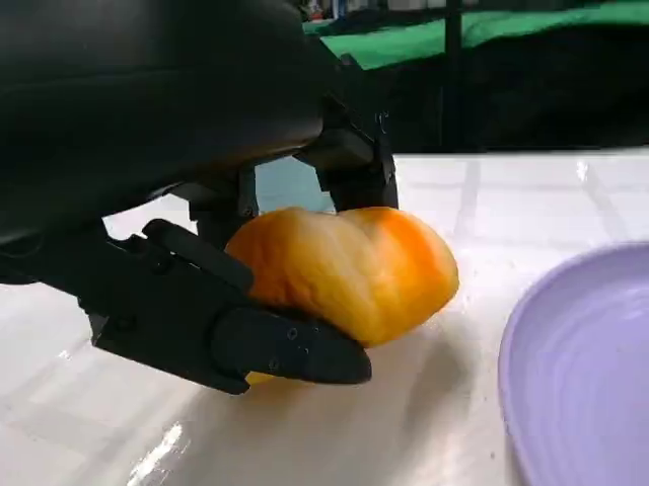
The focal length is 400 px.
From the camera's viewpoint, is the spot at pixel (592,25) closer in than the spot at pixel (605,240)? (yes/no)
no
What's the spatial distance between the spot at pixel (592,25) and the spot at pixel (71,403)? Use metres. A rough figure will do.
0.67
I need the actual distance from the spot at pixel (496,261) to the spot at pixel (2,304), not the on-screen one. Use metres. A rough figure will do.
0.31
